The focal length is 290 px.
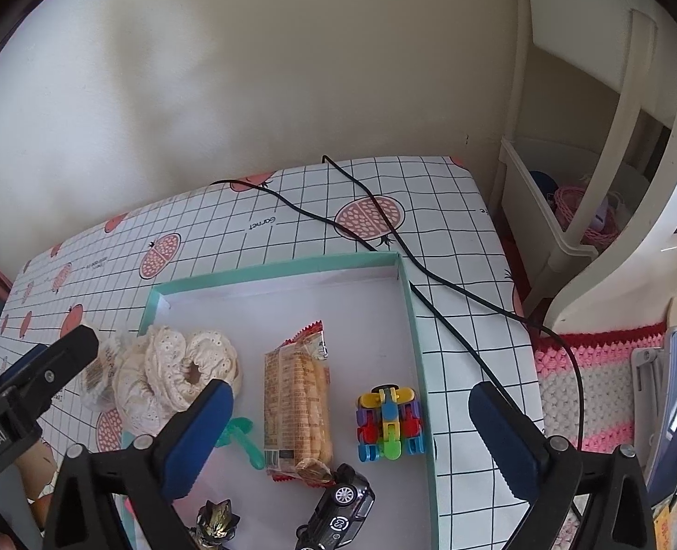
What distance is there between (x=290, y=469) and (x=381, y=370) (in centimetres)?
8.9

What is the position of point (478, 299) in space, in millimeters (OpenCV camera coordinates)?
(106, 17, 198)

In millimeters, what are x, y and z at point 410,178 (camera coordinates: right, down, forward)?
(79, -109, 300)

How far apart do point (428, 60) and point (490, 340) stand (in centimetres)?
33.0

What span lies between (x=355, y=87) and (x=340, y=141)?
8.7cm

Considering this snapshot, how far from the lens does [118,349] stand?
211mm

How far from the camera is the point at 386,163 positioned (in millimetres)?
321

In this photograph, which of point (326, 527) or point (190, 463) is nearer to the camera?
point (190, 463)

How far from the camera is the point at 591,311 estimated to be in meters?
0.15

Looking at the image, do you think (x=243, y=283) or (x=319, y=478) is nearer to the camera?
(x=319, y=478)

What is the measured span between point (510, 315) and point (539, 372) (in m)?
0.05

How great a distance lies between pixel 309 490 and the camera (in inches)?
5.64

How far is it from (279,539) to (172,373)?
13.3 centimetres

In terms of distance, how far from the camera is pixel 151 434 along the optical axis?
14.9 centimetres

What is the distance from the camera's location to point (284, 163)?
1.364 feet

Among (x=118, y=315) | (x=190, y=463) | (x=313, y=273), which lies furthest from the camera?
(x=118, y=315)

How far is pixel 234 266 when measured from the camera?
269 mm

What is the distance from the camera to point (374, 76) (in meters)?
0.30

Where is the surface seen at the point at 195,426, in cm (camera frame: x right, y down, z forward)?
(-4.5, 4.6, 7.1)

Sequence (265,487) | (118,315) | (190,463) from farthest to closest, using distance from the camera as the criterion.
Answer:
(118,315)
(265,487)
(190,463)

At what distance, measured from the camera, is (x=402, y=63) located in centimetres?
28.0

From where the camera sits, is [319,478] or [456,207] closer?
[319,478]

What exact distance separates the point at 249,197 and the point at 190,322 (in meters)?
0.17
